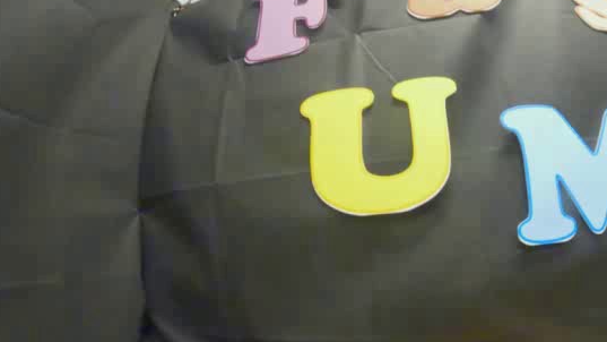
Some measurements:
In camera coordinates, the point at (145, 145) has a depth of ninety-six centimetres.
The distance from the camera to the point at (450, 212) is sixty-three centimetres.
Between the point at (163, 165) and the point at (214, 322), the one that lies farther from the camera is the point at (163, 165).
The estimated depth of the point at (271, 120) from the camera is eighty-three centimetres.
